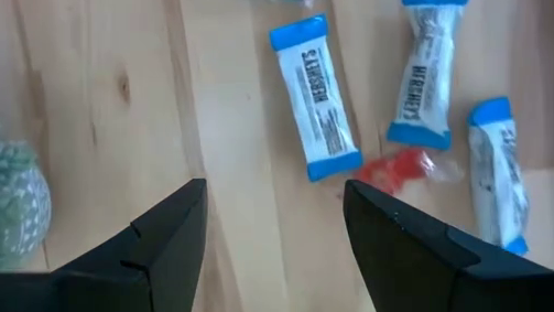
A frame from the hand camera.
Say the depth of the spot at pixel (163, 227). Give it in cm. Roughly is fine.
Answer: 7 cm
Quick check: how far is the far-middle bars at pixel (316, 98) from the spot at pixel (163, 227)? Give it in cm. Roughly is fine.
Answer: 15 cm
What's the camera depth reading for the far-middle bars at pixel (316, 98)? Give it in cm. Roughly is fine.
Answer: 21 cm
Is the spot at pixel (474, 13) farther from the camera than the spot at pixel (178, 225), or is it the other way around?
Answer: The spot at pixel (474, 13)
the camera and the spot at pixel (355, 40) more than 10 cm apart?
Answer: Yes
need distance the spot at pixel (355, 40) to the spot at pixel (477, 173)
Give it in cm. Roughly is fine.
Answer: 10 cm
